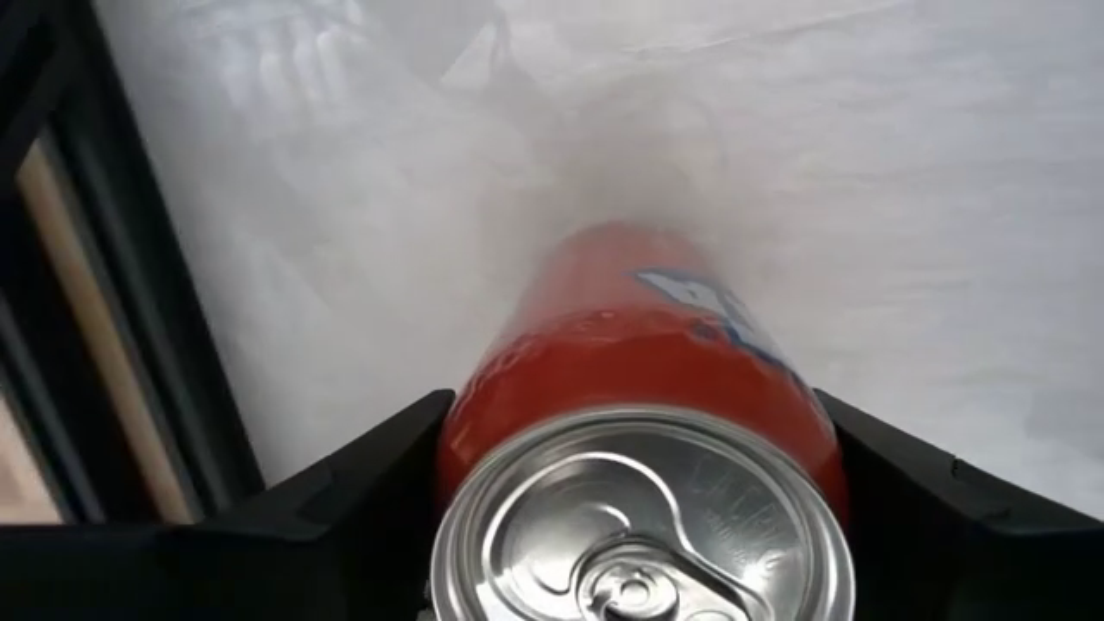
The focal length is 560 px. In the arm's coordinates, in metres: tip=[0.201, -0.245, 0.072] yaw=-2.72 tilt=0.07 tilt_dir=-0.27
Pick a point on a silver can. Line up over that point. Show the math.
Silver can: pixel (639, 516)
Going straight down, the gripper lands at: (608, 413)
Error right in the picture ≈ 0.003 m
Error up in the picture ≈ 0.006 m, ignoring height (the point only appears below the landing spot because of the viewpoint)
Picture right, in the arm's axes = (cos(yaw), sin(yaw)) = (cos(-2.72), sin(-2.72)) = (-0.912, -0.409)
Picture up, in the arm's axes = (-sin(yaw), cos(yaw)) = (0.409, -0.912)
Move = error right · picture right + error up · picture up = 0.003 · (-0.912, -0.409) + 0.006 · (0.409, -0.912) = (0.000, -0.007) m
Goal = tip + move = (0.201, -0.245) + (0.000, -0.007) = (0.201, -0.252) m
Distance to move = √(0.000² + (-0.007)²) = 0.007 m
Lined up already (within 0.02 m)? 0.007 < 0.02, so yes
